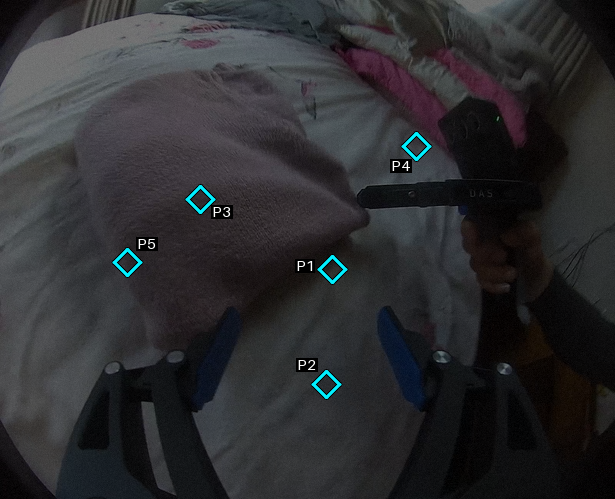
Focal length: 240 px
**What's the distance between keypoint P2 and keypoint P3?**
16.4 cm.

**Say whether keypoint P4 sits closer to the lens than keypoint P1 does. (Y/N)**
N.

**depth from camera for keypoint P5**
10.8 cm.

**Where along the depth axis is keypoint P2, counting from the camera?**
16.9 cm.

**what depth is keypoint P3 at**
12.8 cm.

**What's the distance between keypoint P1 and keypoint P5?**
16.3 cm.

